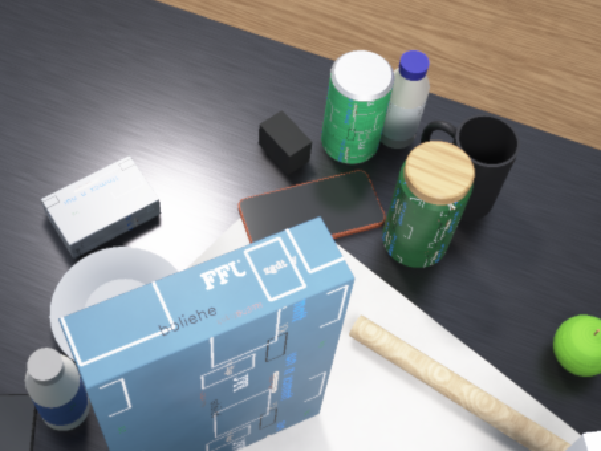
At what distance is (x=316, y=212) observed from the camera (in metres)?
1.003

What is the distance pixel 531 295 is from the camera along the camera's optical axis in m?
0.981

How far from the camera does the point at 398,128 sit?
3.380 ft

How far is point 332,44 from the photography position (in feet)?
7.319

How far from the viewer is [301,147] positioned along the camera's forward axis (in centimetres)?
100.9

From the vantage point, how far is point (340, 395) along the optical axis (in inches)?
35.82

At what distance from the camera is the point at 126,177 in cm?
98.5

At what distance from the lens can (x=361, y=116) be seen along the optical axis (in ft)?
3.173

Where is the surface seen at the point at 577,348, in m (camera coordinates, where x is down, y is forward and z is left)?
(0.118, 0.899, -0.267)

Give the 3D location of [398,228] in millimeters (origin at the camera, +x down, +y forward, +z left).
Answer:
(3, 938, -99)

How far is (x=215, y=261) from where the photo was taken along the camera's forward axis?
64.4 centimetres
